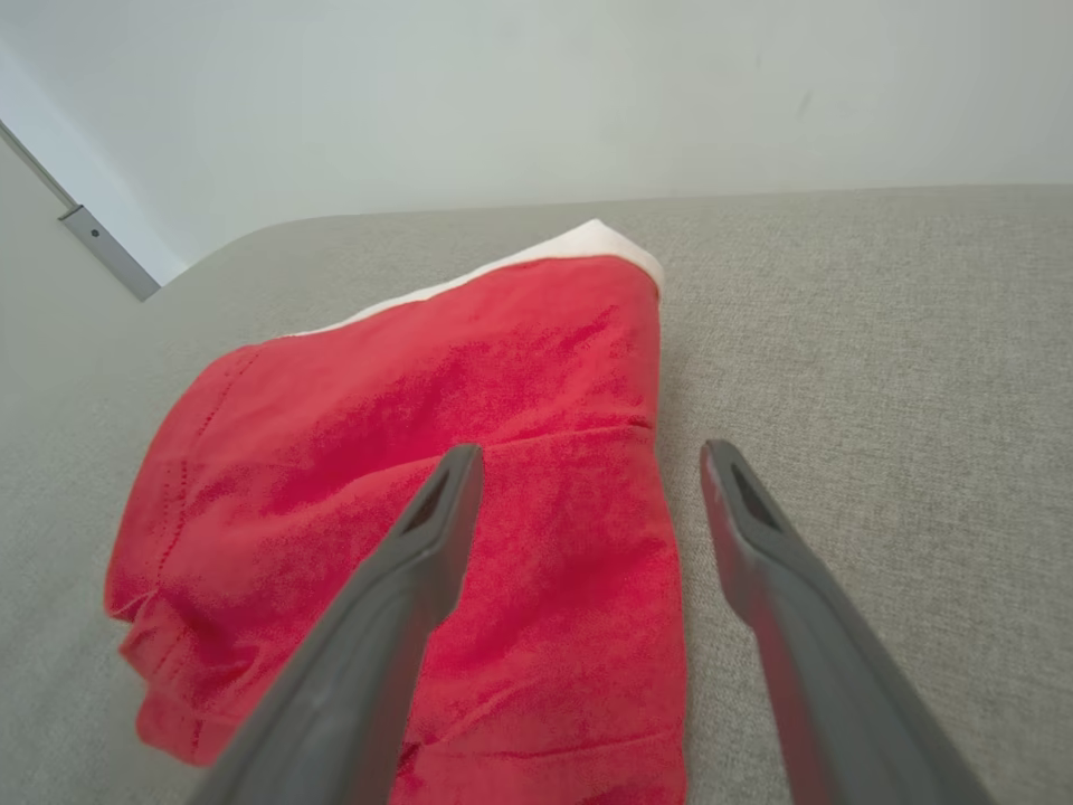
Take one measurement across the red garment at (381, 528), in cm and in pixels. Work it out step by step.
True span ≈ 16.2 cm
Edge pixels: (114, 546), (667, 509)
Span in the image = √((667 - 114)² + (546 - 509)²) = 554 px
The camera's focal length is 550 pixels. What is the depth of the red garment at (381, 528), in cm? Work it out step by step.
Depth = focal length × true span / span in the image = 550 × 16.2 / 554 = 16.1 cm
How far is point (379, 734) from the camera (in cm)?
6.4
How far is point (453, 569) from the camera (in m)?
0.089
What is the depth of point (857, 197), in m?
0.295
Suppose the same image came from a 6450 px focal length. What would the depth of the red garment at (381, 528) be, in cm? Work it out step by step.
Depth = focal length × true span / span in the image = 6450 × 16.2 / 554 = 188.6 cm
